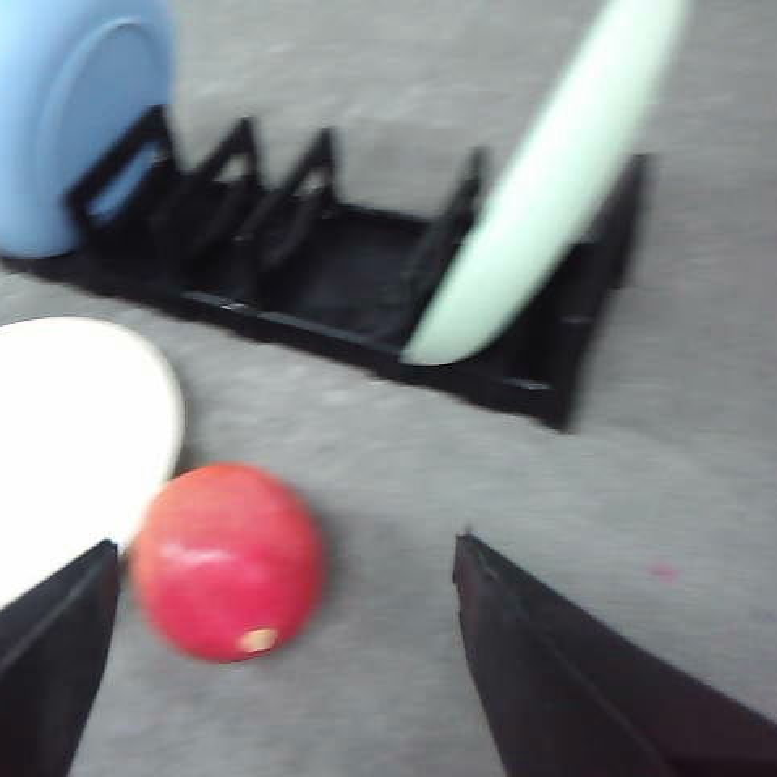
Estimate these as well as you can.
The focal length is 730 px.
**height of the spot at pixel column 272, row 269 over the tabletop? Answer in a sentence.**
It's 2.7 centimetres up.

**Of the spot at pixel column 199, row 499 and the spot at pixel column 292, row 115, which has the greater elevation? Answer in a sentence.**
The spot at pixel column 199, row 499 is higher.

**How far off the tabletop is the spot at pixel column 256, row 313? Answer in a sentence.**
It's 2.0 centimetres up.

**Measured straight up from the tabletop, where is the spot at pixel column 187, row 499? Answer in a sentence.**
It's 6.9 centimetres up.

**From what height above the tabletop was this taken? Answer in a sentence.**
The camera is at 31.4 centimetres.

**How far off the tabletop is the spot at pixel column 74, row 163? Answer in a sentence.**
It's 9.0 centimetres up.

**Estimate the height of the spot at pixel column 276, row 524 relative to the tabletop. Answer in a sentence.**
Its height is 6.1 centimetres.

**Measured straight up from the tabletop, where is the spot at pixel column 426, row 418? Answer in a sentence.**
It's 0.0 centimetres up.

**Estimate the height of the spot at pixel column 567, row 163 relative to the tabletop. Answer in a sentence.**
Its height is 15.8 centimetres.

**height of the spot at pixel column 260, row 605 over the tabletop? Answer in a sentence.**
It's 5.4 centimetres up.

